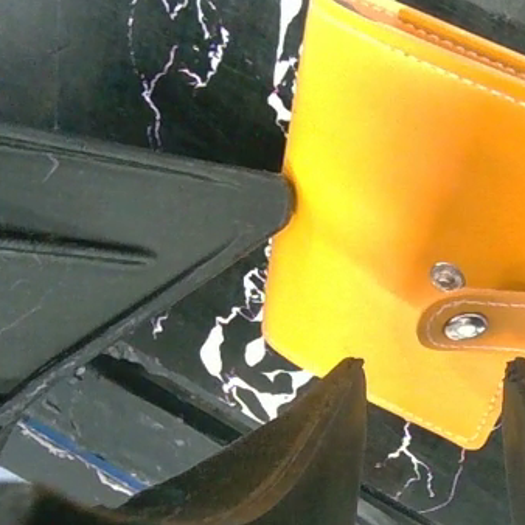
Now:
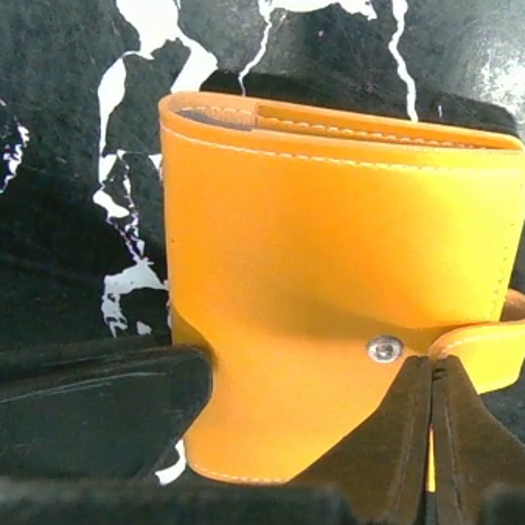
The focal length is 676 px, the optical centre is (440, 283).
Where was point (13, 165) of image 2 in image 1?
[214, 62]
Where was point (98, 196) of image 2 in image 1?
[272, 98]
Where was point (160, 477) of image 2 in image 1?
[296, 380]
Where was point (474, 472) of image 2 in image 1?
on the gripper
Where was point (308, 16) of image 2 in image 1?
out of view
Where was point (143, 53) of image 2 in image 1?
out of view
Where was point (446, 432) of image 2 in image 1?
on the gripper
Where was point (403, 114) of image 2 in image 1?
out of view
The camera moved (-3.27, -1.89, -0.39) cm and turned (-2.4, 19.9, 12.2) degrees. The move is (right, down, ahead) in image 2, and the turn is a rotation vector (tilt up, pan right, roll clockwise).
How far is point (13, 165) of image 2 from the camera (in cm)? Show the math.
Same point in image 1: (214, 62)
Lens distortion: too large to triangulate
Estimated depth ~ 14.3 cm
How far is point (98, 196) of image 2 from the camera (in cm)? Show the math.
Same point in image 1: (272, 98)
Lens distortion: small
Corrected for the turn = (272, 98) rotated by (2.4, -19.9, -12.2) degrees = (-66, 106)
Shift in x = -66 - 98 = -164 px
Pixels from centre = -66 - 440 = -506 px
Depth = (focal length * move right - pixels from centre * move ahead) / shift = (676 * (-3.27) - (-506) * (-0.39)) / (-164) = (-2210.52 - 197.34) / (-164) = -2407.86 / (-164) = 14.7 cm
